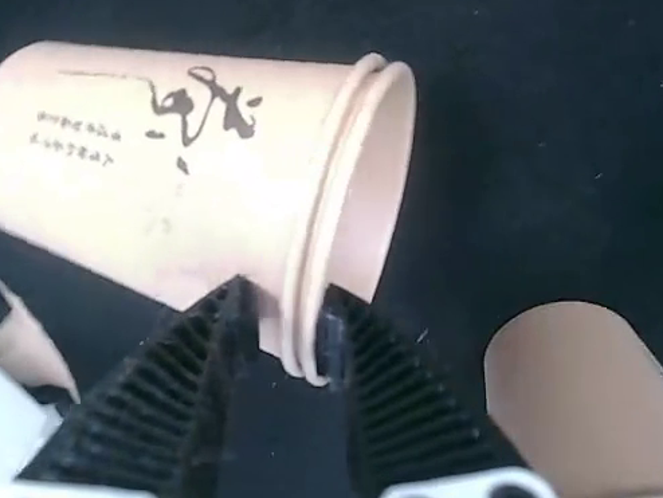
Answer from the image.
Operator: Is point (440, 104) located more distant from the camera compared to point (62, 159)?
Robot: yes
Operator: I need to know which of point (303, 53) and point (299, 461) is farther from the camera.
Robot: For point (303, 53) versus point (299, 461), the deeper object is point (299, 461).
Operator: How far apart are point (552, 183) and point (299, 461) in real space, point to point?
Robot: Point (552, 183) and point (299, 461) sit about 0.143 metres from each other.
